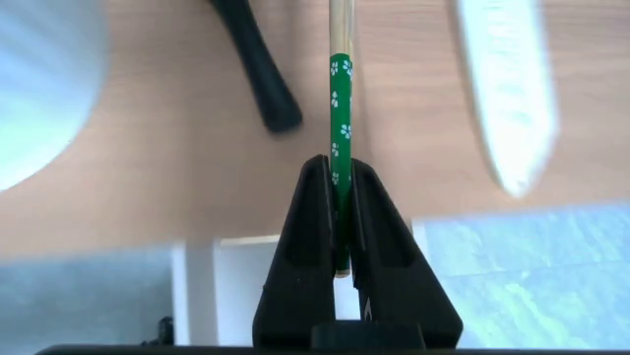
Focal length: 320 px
| viewer distance to the spot at (206, 192) | 200 mm |
| viewer distance to the spot at (95, 119) | 205 mm |
| viewer distance to the spot at (520, 25) | 230 mm |
| viewer distance to the spot at (578, 163) | 216 mm |
| viewer distance to the spot at (115, 202) | 197 mm |
